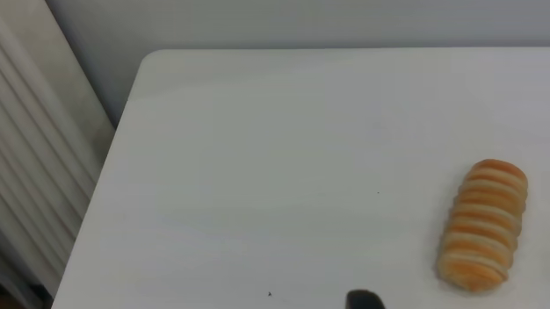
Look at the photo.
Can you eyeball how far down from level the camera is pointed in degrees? 48
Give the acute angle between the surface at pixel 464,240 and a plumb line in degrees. 71
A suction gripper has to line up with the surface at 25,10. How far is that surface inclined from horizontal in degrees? 87
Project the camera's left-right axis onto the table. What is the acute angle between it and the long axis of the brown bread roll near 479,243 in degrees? 65
